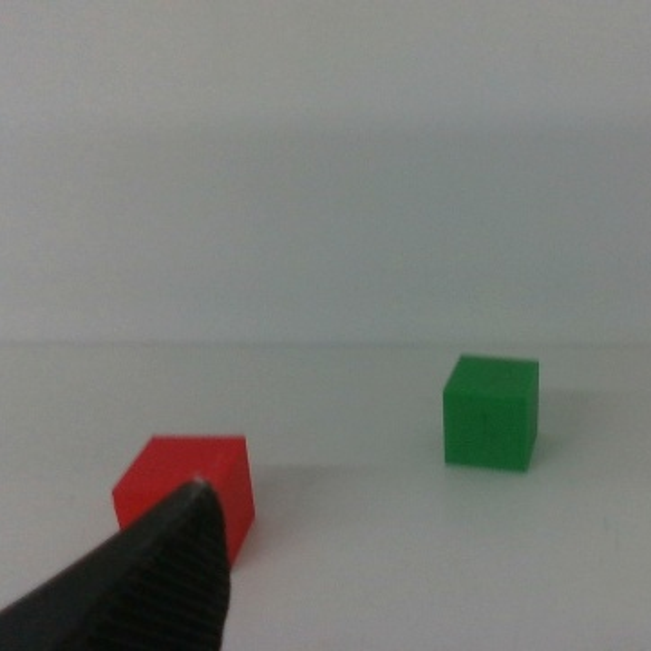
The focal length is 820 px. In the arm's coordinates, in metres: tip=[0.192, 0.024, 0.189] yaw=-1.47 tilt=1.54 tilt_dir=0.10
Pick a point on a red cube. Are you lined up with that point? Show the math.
Red cube: at (194, 458)
Where the gripper would land, going straight down: below the image
Offset right in the image: about -0.127 m
Offset up in the image: about 0.261 m
Image right, in the arm's axes = (cos(yaw), sin(yaw)) = (cos(-1.47), sin(-1.47)) = (0.101, -0.995)
Image up, in the arm's axes = (-sin(yaw), cos(yaw)) = (0.995, 0.101)
Move = offset right * image right + offset up * image up = -0.127 * (0.101, -0.995) + 0.261 * (0.995, 0.101) = (0.247, 0.153) m
Goal = tip + move = (0.192, 0.024) + (0.247, 0.153) = (0.439, 0.177) m
Length of the move = sqrt(0.247^2 + 0.153^2) = 0.291 m
Lined up (within 0.02 m)? 0.291 >= 0.02, so no
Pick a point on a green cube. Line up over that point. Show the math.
Green cube: at (492, 411)
Where the gripper would land, going straight down: below the image
Offset right in the image: about 0.028 m
Offset up in the image: about 0.324 m
Image right, in the arm's axes = (cos(yaw), sin(yaw)) = (cos(-1.47), sin(-1.47)) = (0.101, -0.995)
Image up, in the arm's axes = (-sin(yaw), cos(yaw)) = (0.995, 0.101)
Move = offset right * image right + offset up * image up = 0.028 * (0.101, -0.995) + 0.324 * (0.995, 0.101) = (0.325, 0.005) m
Goal = tip + move = (0.192, 0.024) + (0.325, 0.005) = (0.517, 0.029) m
Length of the move = sqrt(0.325^2 + 0.005^2) = 0.325 m
Lined up to begin with (within 0.02 m)? 0.325 >= 0.02, so no
